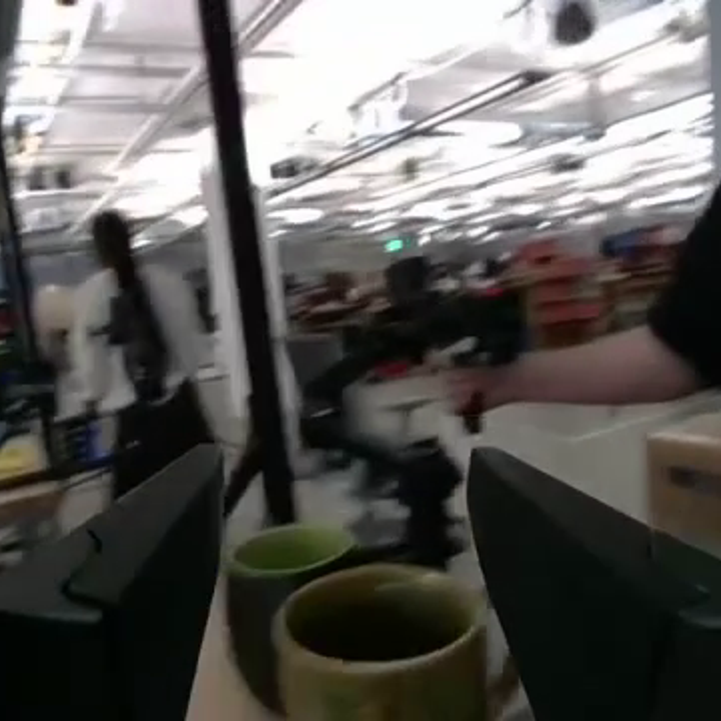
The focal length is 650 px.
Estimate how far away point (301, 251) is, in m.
5.155
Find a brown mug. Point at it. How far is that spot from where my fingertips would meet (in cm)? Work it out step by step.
Where the fingertips would meet: at (359, 479), depth ≈ 11.0 cm
Brown mug: at (381, 627), depth ≈ 35.3 cm
Forward = object depth - fingertip depth = 35.3 - 11.0 = 24.3 cm
Right of the fingertips ≈ 3.5 cm
Down from the fingertips ≈ 12.4 cm
Distance = √(forward² + right² + down²) = √(24.3² + 3.5² + 12.4²) = 27.5 cm
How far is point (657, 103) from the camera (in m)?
4.571
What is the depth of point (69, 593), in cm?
6.1
